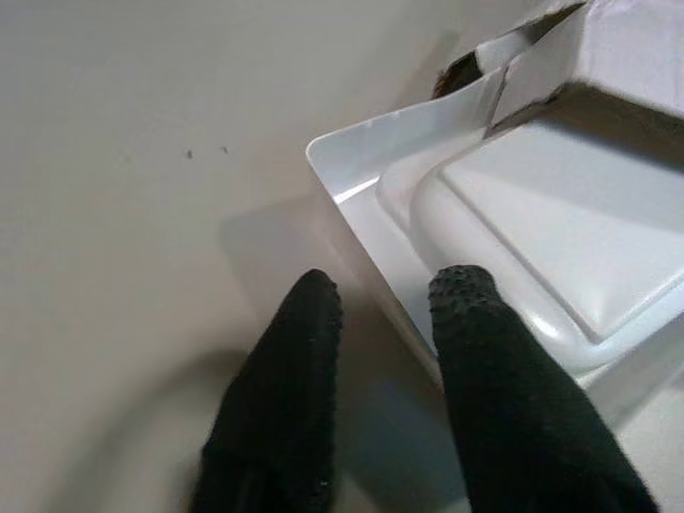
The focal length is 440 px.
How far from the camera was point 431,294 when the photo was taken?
9.0cm

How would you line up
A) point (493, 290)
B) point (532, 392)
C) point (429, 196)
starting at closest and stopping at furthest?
point (532, 392) → point (493, 290) → point (429, 196)

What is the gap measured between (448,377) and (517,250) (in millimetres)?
43

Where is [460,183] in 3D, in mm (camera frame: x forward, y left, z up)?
(112, -30, 18)

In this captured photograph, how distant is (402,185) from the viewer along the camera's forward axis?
0.137 m

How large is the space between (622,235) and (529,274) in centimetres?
2.6

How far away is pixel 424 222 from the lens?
11.4cm

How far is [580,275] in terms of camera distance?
0.097 m

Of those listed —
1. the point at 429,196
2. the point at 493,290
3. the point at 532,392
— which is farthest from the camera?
the point at 429,196

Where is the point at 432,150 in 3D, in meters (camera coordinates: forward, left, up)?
(0.142, -0.028, 0.034)

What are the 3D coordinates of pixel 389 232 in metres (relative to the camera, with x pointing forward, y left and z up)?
(0.131, -0.013, 0.007)

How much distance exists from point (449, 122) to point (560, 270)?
6.5 cm

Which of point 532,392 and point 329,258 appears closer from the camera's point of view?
point 532,392

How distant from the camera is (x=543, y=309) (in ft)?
0.313

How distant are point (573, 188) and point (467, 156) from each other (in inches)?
1.10

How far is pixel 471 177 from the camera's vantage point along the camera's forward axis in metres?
0.112

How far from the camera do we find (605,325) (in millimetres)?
92

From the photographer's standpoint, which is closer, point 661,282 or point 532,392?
point 532,392

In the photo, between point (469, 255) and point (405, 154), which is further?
point (405, 154)

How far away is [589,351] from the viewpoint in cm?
9.5

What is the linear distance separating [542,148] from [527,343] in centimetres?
6.9

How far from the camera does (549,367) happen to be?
65 mm

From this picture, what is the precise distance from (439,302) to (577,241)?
0.137 ft
